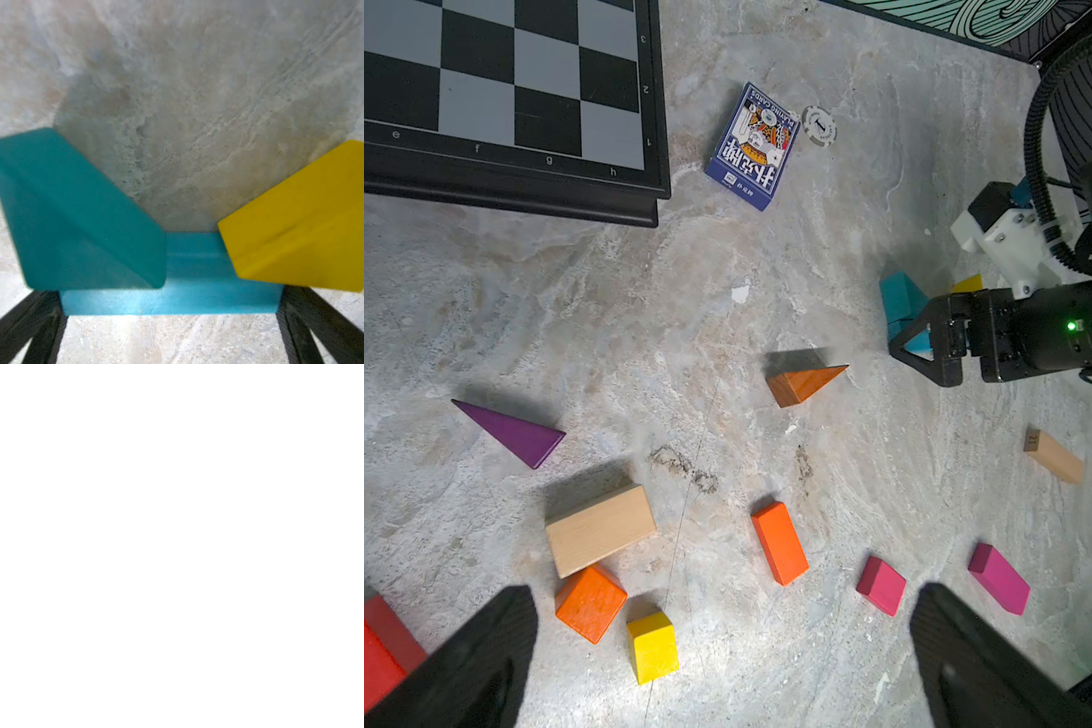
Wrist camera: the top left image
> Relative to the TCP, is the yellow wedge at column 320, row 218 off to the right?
Yep.
